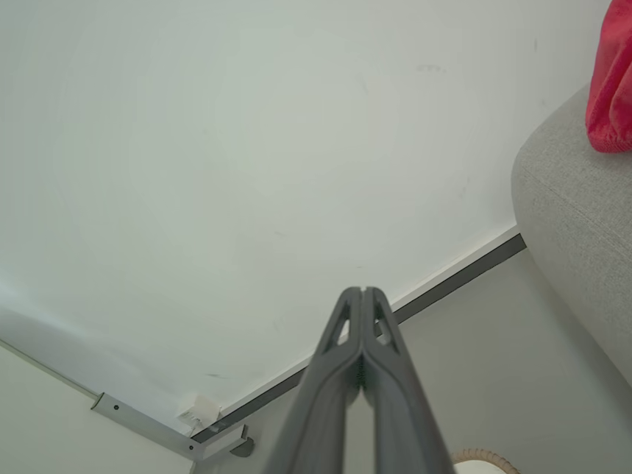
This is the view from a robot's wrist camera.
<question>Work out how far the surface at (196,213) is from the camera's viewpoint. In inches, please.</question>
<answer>approximately 31.1 in</answer>
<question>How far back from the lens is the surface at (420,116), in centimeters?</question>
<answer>approximately 64.9 cm</answer>
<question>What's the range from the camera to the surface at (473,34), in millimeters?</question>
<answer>approximately 581 mm</answer>
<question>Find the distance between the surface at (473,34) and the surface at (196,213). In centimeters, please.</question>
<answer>approximately 60.8 cm</answer>
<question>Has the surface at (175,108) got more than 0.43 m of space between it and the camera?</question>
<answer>yes</answer>
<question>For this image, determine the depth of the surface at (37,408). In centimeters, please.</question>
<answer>approximately 80.7 cm</answer>
